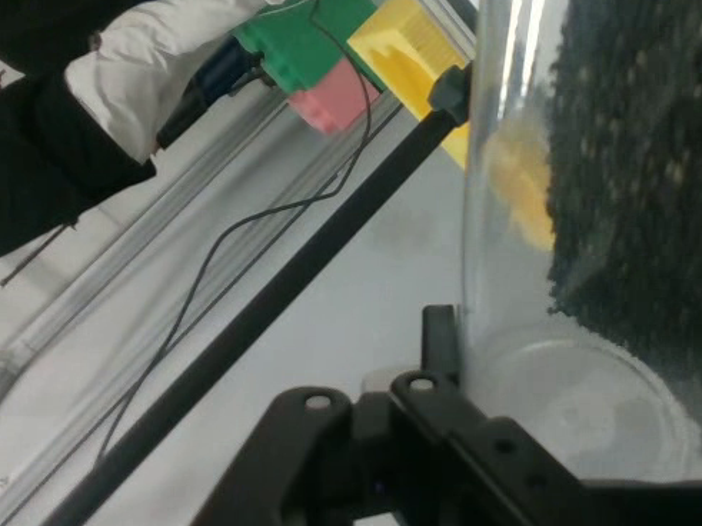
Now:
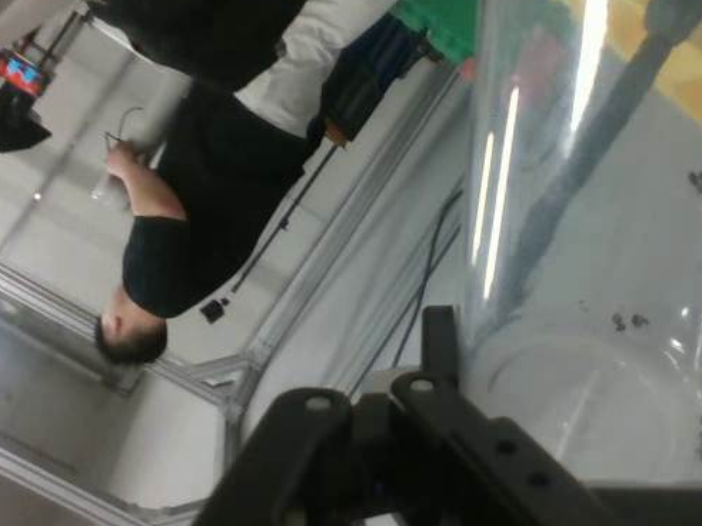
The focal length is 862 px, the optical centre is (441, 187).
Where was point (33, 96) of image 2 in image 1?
out of view
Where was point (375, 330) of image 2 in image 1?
[150, 348]
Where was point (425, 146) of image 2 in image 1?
[242, 167]
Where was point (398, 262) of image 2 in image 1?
[189, 280]
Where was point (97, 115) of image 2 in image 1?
out of view
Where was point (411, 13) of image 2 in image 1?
[248, 34]
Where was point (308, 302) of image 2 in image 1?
[84, 308]
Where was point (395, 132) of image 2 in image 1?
[215, 147]
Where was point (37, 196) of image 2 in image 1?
out of view
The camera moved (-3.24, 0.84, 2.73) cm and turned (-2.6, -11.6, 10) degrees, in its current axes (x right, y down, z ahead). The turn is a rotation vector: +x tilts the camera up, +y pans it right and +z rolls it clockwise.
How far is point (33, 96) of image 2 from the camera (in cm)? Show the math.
In image 1: out of view, so can't triangulate
Estimated depth ≈ 255.9 cm
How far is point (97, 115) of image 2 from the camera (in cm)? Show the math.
In image 1: out of view, so can't triangulate
Estimated depth ≈ 378.6 cm
